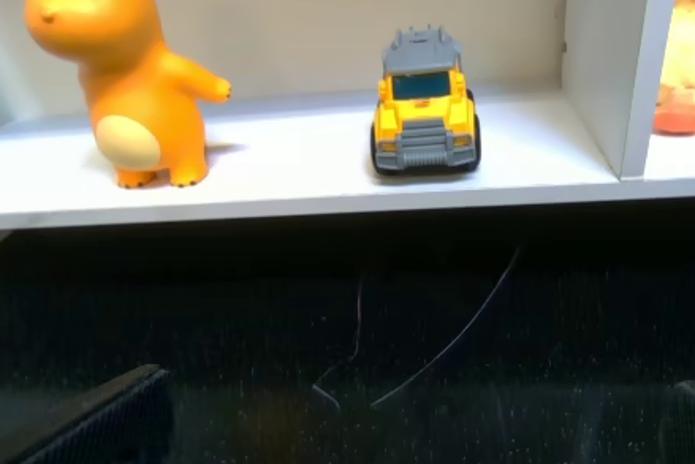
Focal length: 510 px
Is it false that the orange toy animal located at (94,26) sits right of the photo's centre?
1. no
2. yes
2
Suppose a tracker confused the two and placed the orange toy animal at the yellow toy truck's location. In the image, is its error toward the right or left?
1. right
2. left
1
